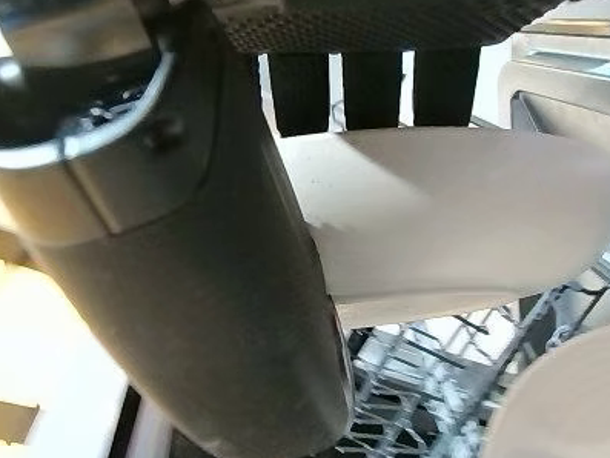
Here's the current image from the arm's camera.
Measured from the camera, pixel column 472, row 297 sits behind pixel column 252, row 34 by 0.028 meters.
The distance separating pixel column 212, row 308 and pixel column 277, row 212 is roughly 0.016 meters.
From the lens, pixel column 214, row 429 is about 0.084 meters away.
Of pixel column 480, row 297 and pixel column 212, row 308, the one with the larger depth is pixel column 480, row 297.
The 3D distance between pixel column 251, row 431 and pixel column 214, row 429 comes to 0.007 meters.
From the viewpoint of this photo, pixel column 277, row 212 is 0.065 meters away.
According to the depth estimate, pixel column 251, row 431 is 0.085 meters from the camera.
